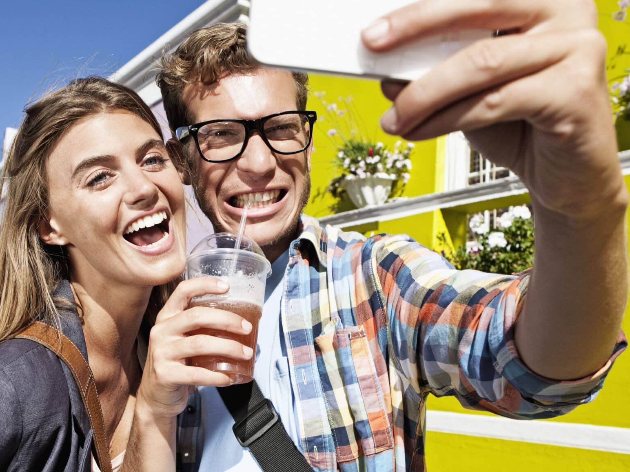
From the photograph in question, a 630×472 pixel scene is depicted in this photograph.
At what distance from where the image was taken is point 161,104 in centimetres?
762

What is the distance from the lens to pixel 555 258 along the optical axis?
91 cm

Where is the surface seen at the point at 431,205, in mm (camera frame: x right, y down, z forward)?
(842, -217, 4681)

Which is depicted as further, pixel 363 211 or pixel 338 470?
pixel 363 211

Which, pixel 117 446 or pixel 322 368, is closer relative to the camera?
pixel 322 368

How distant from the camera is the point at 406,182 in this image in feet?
17.0

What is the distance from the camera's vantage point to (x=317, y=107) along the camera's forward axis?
232 inches

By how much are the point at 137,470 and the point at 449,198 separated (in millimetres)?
3408

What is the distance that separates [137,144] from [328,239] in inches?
29.6

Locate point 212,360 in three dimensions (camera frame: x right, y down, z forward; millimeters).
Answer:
(-239, 291, 1463)

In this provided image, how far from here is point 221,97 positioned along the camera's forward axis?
1951 mm

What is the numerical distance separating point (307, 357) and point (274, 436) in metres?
0.21

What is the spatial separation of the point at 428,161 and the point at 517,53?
14.4ft

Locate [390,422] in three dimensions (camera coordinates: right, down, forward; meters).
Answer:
(0.18, 0.43, 1.47)

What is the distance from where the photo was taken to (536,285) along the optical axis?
98cm

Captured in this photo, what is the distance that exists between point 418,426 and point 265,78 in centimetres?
110

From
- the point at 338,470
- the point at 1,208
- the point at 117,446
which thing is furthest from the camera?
the point at 1,208

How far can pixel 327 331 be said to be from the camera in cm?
157

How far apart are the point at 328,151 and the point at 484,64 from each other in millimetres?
5148

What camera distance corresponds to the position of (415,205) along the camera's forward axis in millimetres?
4796

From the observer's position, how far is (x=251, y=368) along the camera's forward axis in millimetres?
1540

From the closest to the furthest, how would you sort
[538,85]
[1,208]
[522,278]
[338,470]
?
[538,85], [522,278], [338,470], [1,208]

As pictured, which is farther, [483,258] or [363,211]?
[363,211]
